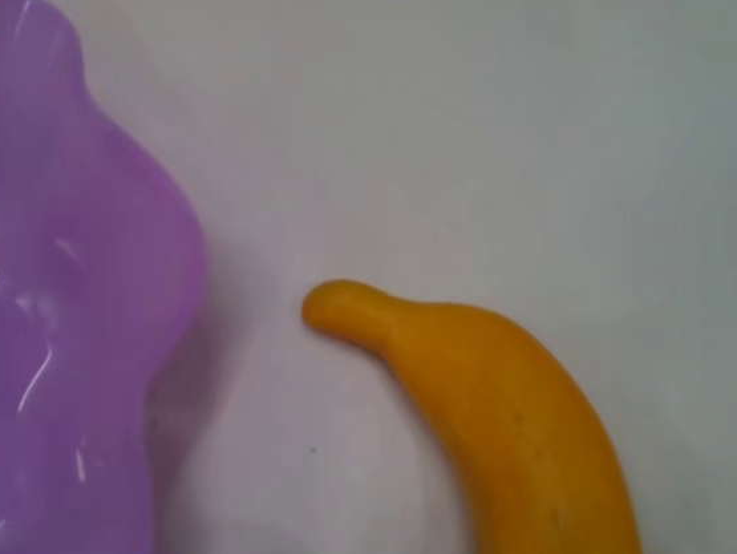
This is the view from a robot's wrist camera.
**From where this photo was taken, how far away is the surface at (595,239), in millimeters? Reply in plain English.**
The distance from the camera to the surface at (595,239) is 242 mm.

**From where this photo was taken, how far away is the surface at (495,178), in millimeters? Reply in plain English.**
The distance from the camera to the surface at (495,178) is 249 mm.

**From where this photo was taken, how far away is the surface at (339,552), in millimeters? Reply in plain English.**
The distance from the camera to the surface at (339,552) is 207 mm.

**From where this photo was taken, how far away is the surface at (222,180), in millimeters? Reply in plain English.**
The distance from the camera to the surface at (222,180) is 244 mm.

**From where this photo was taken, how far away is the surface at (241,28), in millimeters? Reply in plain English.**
The distance from the camera to the surface at (241,28) is 265 mm.

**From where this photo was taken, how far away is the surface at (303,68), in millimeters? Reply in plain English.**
The distance from the camera to the surface at (303,68) is 260 mm.

